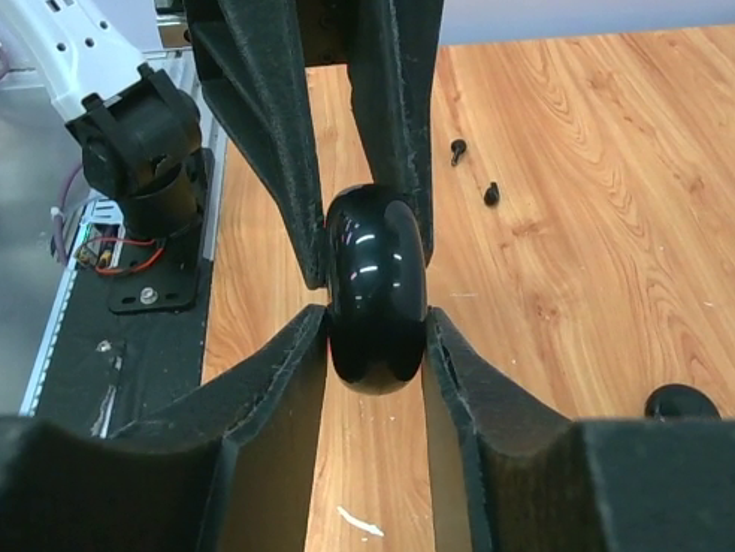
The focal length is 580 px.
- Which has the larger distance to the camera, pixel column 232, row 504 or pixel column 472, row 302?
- pixel column 472, row 302
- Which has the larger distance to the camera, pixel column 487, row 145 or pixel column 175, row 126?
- pixel column 487, row 145
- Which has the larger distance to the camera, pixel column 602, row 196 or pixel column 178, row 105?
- pixel column 602, row 196
